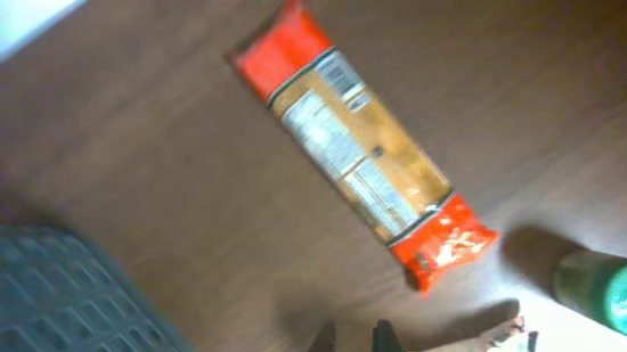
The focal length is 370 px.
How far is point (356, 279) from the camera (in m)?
0.383
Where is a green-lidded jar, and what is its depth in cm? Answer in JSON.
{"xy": [613, 288], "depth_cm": 30.7}
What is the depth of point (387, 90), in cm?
38.2
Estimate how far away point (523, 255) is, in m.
0.390
